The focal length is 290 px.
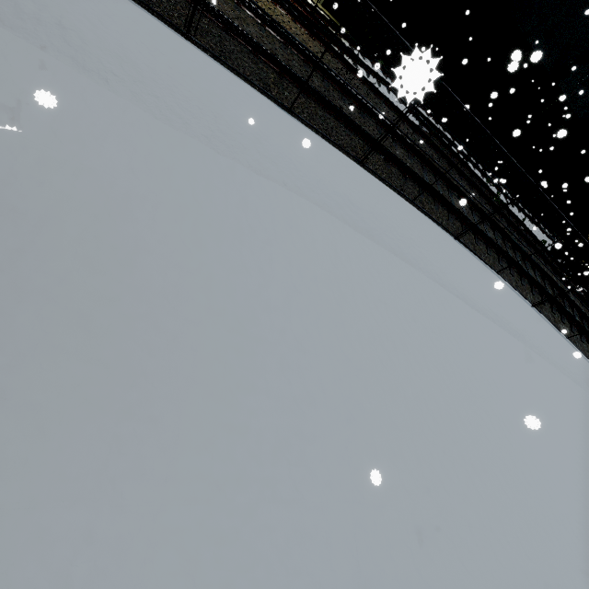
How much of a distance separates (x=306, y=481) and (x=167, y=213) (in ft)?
8.86

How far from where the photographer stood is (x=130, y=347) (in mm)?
2107

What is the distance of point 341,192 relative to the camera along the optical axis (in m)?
5.67

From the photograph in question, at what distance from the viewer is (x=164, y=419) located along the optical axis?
79.3 inches

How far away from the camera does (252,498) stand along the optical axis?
2.08m

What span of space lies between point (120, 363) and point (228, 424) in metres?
0.90

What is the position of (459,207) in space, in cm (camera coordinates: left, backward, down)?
(-570, -1016, -300)

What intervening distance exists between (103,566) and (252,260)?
2499 mm

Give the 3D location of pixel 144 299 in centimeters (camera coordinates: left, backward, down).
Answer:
(119, -233, 4)

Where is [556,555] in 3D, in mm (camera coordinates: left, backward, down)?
(-3311, -3725, 3300)

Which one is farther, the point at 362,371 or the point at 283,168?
the point at 283,168

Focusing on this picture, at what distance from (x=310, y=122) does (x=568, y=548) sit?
822 cm

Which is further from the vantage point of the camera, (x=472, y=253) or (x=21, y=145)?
(x=472, y=253)

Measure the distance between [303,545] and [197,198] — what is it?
325cm

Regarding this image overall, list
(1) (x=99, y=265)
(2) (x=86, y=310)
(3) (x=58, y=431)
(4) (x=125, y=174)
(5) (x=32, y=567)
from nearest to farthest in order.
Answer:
(5) (x=32, y=567) < (3) (x=58, y=431) < (2) (x=86, y=310) < (1) (x=99, y=265) < (4) (x=125, y=174)

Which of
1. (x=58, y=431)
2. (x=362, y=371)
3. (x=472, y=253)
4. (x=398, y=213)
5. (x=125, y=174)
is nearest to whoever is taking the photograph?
(x=58, y=431)

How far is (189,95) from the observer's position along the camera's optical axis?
4316 millimetres

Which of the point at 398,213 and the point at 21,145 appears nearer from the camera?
the point at 21,145

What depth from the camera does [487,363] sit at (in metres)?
5.28

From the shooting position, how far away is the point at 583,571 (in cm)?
390

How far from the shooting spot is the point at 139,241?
256 centimetres

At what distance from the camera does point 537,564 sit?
342cm

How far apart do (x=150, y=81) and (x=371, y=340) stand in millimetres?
4530
